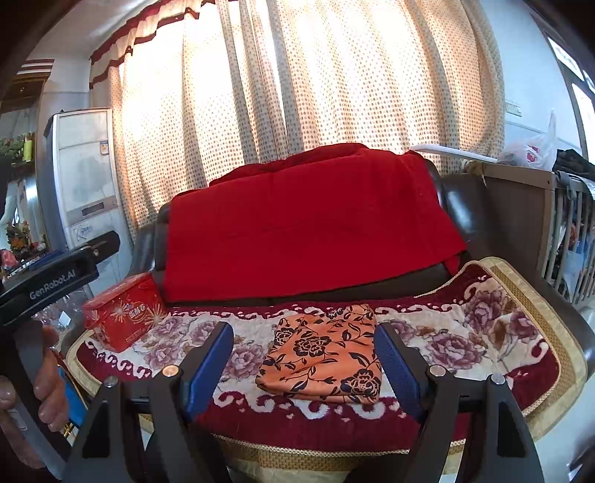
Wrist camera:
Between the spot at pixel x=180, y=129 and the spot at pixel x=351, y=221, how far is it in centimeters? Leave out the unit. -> 113.5
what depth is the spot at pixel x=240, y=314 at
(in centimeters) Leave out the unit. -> 76.2
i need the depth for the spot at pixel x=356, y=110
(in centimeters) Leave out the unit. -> 93.3
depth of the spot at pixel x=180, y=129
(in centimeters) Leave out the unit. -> 104.3
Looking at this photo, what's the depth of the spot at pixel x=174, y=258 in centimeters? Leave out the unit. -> 97.3
